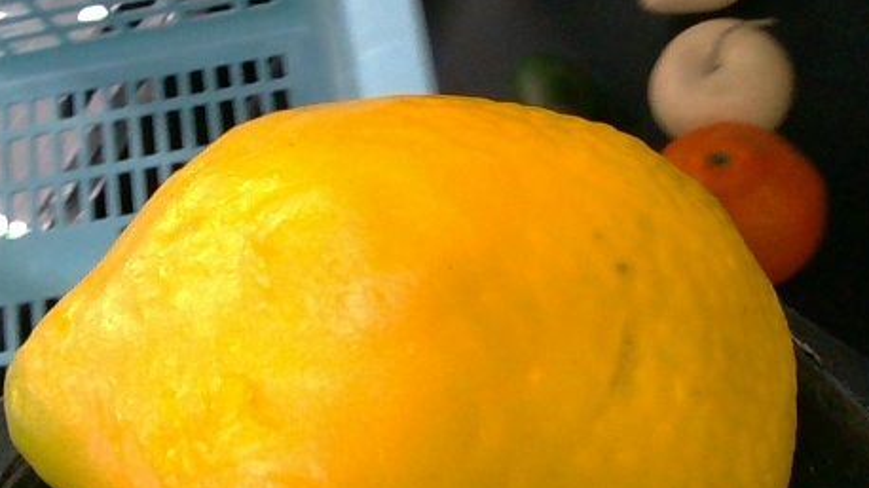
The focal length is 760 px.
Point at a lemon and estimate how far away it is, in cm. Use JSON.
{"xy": [414, 348], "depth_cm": 5.8}
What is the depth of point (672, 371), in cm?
6.2
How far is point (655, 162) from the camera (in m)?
0.074
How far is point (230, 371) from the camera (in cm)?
6.0
